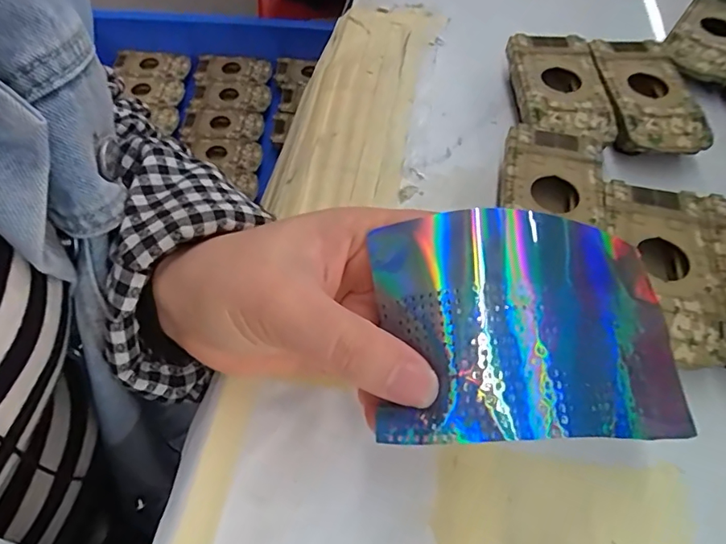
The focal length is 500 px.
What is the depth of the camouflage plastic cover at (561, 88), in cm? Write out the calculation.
Edges: (511, 36), (612, 142)
True size: about 9.2 cm
Size in pixels = sqrt((612 - 511)^2 + (142 - 36)^2) = 146 px
Distance from the camera = focal length * true size / size in pixels = 500 * 9.2 / 146 = 31.5 cm
